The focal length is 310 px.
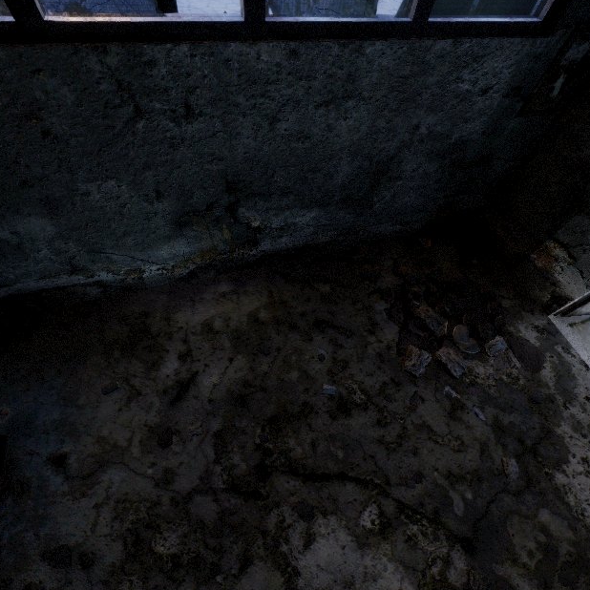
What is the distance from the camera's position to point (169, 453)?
3038 mm

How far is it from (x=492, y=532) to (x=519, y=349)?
214 cm

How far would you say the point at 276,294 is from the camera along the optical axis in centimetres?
411

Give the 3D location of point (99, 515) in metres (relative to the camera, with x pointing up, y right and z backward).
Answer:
(-1.95, -1.73, -2.75)

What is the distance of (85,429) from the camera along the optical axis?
3094 millimetres

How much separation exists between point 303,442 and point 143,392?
178 cm

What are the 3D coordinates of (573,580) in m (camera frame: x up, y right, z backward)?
(-2.59, 2.52, -2.76)

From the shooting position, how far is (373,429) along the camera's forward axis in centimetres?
331

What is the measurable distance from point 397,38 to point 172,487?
171 inches

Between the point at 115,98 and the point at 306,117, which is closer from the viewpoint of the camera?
the point at 115,98

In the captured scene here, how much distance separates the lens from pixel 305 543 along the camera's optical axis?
275 cm

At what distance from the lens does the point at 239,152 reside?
278cm

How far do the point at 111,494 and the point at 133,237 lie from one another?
2461 mm

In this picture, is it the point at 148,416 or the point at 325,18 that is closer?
the point at 325,18

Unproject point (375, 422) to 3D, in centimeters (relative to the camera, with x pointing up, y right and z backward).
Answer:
(-140, 88, -335)

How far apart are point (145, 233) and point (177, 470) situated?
2.39 meters

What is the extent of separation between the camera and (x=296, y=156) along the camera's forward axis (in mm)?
2990

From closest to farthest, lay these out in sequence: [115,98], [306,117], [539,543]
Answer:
[115,98], [306,117], [539,543]

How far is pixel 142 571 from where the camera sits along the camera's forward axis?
8.46 ft

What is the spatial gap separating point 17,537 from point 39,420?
95 centimetres

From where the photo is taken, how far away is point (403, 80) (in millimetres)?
2670

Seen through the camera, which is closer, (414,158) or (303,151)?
(303,151)

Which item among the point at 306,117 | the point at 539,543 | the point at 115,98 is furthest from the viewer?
the point at 539,543
